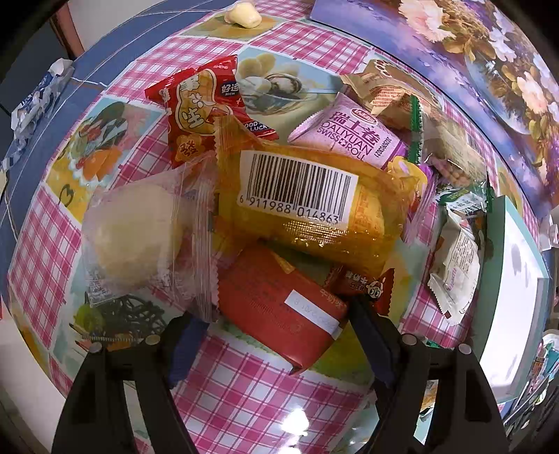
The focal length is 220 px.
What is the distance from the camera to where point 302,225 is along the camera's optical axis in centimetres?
8.7

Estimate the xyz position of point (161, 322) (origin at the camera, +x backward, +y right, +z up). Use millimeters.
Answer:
(-114, -74, -52)

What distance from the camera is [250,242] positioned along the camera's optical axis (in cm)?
11.4

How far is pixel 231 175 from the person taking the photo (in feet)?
0.290

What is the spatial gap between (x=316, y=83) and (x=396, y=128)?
8.4cm

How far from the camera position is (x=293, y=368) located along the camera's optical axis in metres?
0.116

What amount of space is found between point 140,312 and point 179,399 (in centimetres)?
6.6

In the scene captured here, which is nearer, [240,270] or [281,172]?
[281,172]

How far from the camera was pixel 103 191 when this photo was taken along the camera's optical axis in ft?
0.406

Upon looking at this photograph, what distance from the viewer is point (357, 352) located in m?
0.123

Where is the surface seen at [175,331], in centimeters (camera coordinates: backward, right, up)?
(-7.5, -4.2, -3.8)

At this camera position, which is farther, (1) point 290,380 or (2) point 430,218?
(2) point 430,218

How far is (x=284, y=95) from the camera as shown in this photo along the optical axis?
5.98 inches

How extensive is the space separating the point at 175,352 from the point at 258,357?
6.6 centimetres

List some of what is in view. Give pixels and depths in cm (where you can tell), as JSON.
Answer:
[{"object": "clear-wrapped pale cake", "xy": [139, 234]}, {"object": "pink checked tablecloth", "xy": [252, 394], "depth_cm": 11.1}, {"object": "orange-red packet", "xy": [279, 310], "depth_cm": 10.3}, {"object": "red peanut packet", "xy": [198, 115], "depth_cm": 10.2}, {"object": "pink Swiss roll packet", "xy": [349, 136], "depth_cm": 11.3}, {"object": "barcode", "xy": [304, 206], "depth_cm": 8.4}]

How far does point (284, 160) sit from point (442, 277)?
0.131 metres

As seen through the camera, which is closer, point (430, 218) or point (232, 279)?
point (232, 279)

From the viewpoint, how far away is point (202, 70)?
0.096 metres
